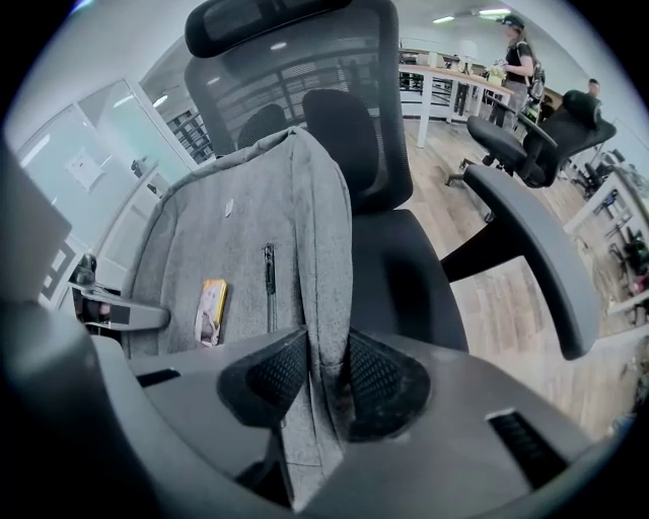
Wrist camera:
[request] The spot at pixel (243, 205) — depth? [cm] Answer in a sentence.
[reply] It's 18.4 cm away.
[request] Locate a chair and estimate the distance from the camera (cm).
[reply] (406, 274), 27.5 cm
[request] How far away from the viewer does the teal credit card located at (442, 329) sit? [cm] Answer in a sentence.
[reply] There isn't a teal credit card in this view.
